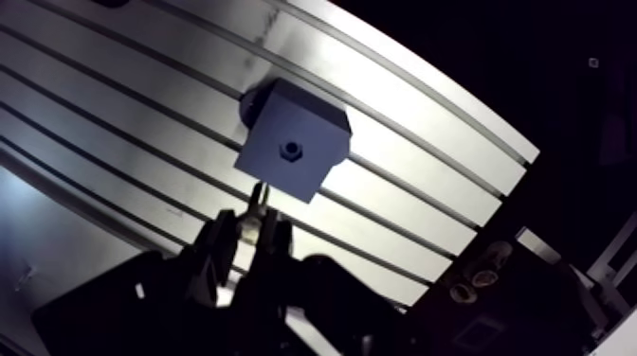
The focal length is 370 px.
Can you tell me whether the point at column 469, row 197 or the point at column 148, row 36 is closer to the camera? Use a full sentence. Answer: Comparing how far the point at column 469, row 197 and the point at column 148, row 36 are from the camera, the nearer is the point at column 148, row 36.
What depth would a depth sensor at the camera report for the point at column 443, row 252? A rough figure will do. Use a full sentence. Answer: The camera sees the point at column 443, row 252 at a depth of 17 inches.
From the camera's point of view, which is nearer: the point at column 521, row 232 or the point at column 193, row 182? Use a full sentence. Answer: Between the point at column 521, row 232 and the point at column 193, row 182, the one more in the foreground is the point at column 193, row 182.
What depth would a depth sensor at the camera report for the point at column 116, row 137? A rough figure will do. Use a full sentence. Answer: The z-distance from the camera to the point at column 116, row 137 is 14 inches.
How far back from the lens is the point at column 494, row 115? A rough figure will do. Use a full sentence. Answer: The camera sees the point at column 494, row 115 at a depth of 14 inches.
Please compute the straight-line distance between the point at column 443, row 252 and the point at column 193, row 182. A rough figure will do. Use a full sentence. Answer: Taking depth into account, the point at column 443, row 252 and the point at column 193, row 182 are 12 inches apart.
